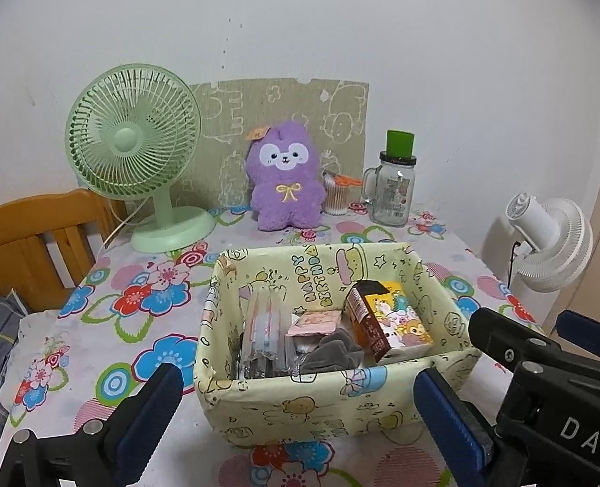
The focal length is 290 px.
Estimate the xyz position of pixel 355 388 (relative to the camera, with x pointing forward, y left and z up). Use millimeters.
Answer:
(152, -33, -84)

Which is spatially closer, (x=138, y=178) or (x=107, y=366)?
(x=107, y=366)

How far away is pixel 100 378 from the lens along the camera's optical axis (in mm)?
237

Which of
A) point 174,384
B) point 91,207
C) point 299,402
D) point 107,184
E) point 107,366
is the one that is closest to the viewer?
point 174,384

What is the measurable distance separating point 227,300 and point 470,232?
0.776 metres

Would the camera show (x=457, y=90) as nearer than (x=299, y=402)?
No

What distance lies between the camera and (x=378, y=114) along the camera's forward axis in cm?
59.1

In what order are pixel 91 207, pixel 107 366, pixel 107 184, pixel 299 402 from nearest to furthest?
pixel 299 402, pixel 107 366, pixel 107 184, pixel 91 207

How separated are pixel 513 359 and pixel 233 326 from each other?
23.0 centimetres

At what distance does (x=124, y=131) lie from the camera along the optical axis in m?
0.327

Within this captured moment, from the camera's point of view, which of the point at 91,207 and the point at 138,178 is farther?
the point at 91,207

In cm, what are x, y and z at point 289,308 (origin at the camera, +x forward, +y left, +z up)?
(29.5, 1.1, -6.7)

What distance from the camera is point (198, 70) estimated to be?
0.496 metres

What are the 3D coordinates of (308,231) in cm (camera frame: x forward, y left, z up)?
(53.2, -1.6, 2.1)

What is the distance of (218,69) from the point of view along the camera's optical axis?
0.504 m

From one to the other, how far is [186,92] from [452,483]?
53.8 cm

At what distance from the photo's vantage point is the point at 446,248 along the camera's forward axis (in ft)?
1.609

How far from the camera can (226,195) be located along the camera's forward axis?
0.635m

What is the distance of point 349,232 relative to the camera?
20.78 inches

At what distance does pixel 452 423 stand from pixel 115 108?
1.524 feet

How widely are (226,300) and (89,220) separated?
550 millimetres

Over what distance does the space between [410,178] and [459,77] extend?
34.2cm

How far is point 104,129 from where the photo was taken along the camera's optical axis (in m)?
0.321
